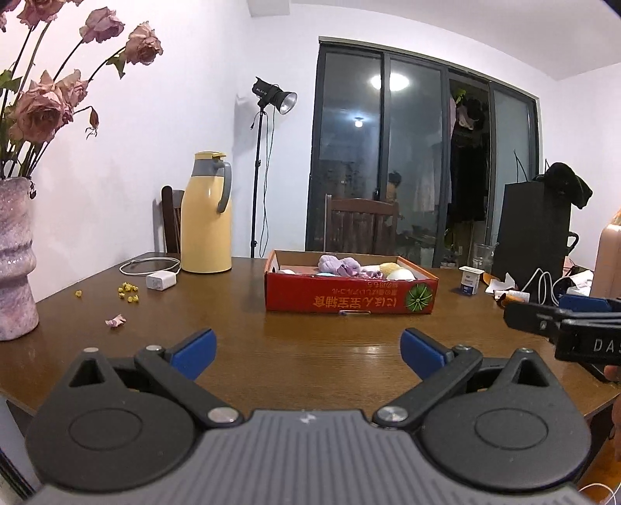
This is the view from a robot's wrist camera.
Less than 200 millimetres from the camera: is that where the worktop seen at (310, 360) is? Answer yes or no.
no
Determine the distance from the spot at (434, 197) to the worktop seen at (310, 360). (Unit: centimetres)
approx. 235.1 centimetres
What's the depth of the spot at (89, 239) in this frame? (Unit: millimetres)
approx. 584 millimetres
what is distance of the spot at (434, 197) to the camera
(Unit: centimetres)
approx. 233.0 centimetres
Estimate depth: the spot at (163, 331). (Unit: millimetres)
approx. 390 millimetres
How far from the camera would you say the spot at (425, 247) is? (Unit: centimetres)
approx. 243.8 centimetres
